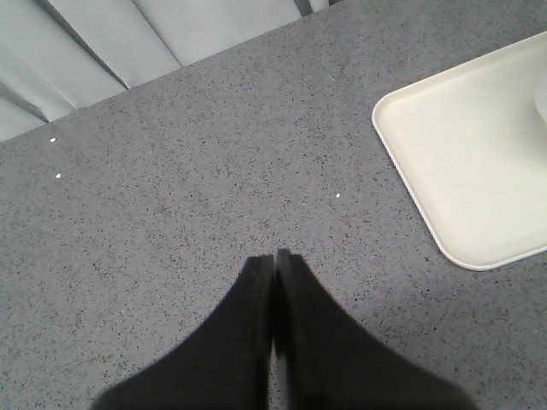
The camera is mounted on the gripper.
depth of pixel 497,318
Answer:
About 34.0 cm.
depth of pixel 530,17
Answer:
About 48.3 cm.
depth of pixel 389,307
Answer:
About 36.9 cm.
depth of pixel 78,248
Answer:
About 50.8 cm.
